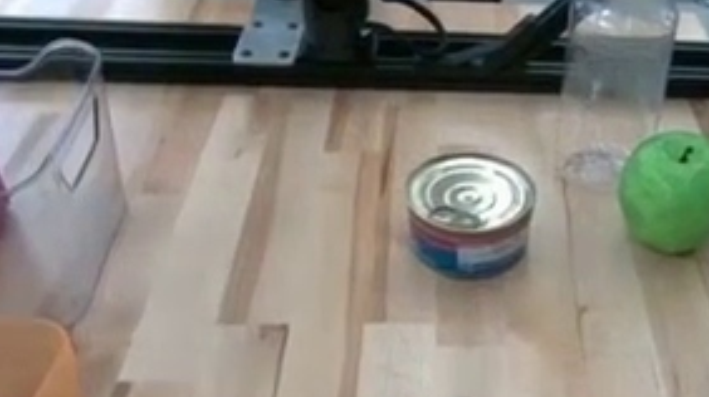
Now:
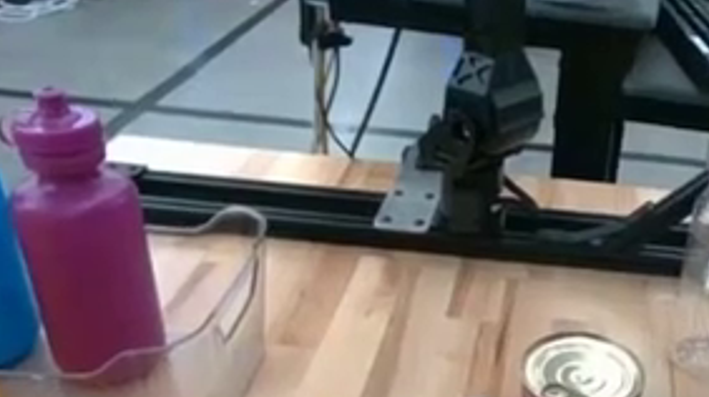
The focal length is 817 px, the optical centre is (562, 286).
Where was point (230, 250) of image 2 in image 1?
[71, 97]
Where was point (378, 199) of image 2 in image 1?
[235, 32]
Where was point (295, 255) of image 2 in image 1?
[149, 99]
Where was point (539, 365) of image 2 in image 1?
[425, 189]
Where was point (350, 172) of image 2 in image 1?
[201, 6]
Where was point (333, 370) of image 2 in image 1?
[205, 216]
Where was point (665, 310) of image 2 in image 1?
[552, 126]
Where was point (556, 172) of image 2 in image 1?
out of view
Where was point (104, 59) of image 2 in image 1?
out of view
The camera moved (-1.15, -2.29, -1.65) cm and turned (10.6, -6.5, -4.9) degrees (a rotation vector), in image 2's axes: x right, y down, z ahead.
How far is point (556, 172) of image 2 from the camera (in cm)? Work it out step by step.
Match in image 1: out of view, so can't triangulate
Estimated depth ~ 109.8 cm
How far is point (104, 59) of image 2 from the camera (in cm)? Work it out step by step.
Match in image 1: out of view, so can't triangulate
Estimated depth ~ 358.7 cm
